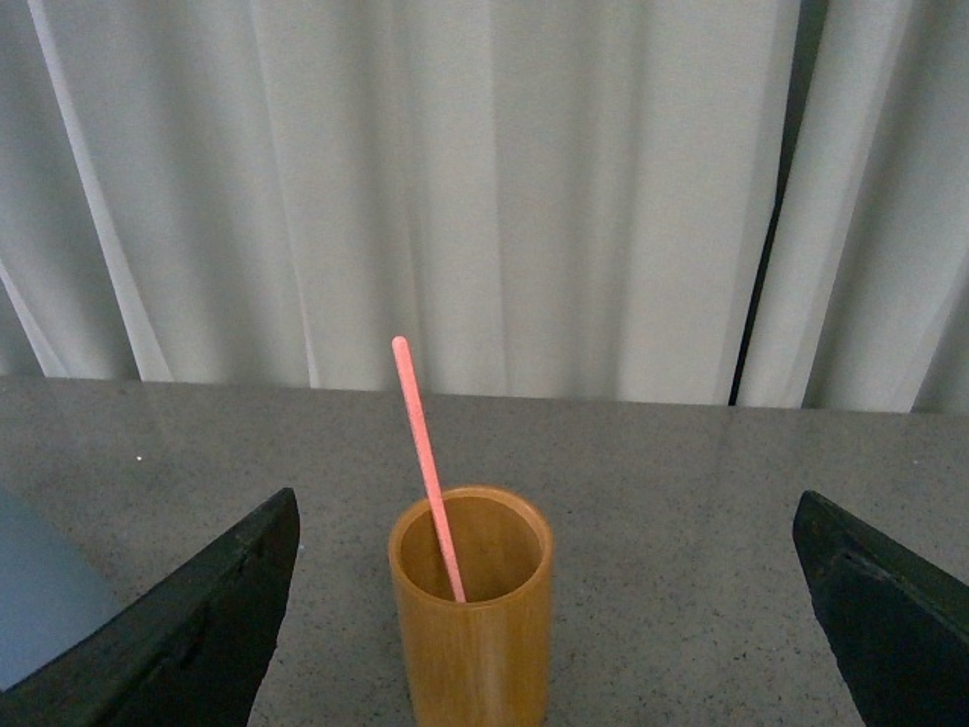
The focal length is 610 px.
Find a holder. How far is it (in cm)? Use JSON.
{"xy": [471, 621], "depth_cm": 25.9}
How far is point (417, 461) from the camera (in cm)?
54.8
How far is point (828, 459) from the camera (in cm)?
54.2
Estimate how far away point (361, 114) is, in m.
0.523
